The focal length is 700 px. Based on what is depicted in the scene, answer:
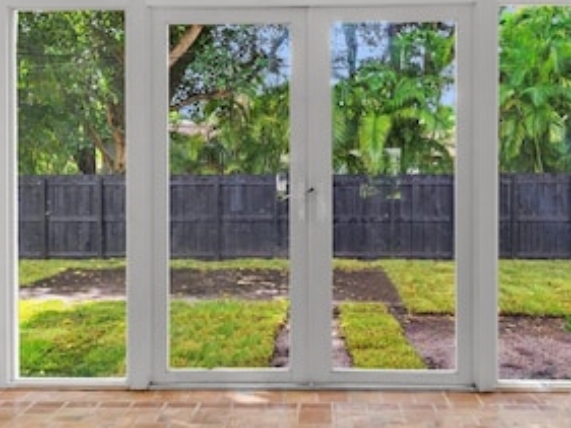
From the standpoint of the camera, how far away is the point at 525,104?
3819 mm

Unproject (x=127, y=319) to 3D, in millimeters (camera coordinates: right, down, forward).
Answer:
(-886, 587, 3952)

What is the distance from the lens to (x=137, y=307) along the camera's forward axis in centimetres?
392

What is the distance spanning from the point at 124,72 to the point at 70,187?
0.73 meters

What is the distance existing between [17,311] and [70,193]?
2.45 ft

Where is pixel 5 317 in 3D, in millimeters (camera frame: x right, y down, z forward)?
(-1569, 575, 3968)

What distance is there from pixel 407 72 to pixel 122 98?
1603 mm

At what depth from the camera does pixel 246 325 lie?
13.0 feet

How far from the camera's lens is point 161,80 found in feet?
12.7

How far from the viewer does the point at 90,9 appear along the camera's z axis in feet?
12.8

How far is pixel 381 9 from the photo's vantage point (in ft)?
12.5

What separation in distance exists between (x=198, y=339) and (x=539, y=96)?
2358 millimetres

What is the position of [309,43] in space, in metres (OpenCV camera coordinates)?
(0.14, -0.96, 3.84)

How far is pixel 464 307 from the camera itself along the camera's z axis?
389 cm

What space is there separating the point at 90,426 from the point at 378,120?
217cm

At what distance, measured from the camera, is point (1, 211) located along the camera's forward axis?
12.8 ft

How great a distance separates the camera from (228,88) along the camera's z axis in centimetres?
390

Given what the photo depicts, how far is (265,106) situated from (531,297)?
1.85 meters
